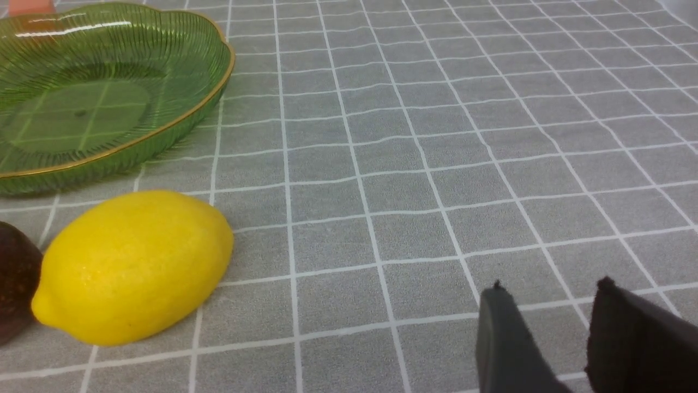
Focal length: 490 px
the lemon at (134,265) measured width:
65 millimetres
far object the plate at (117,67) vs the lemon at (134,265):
The plate
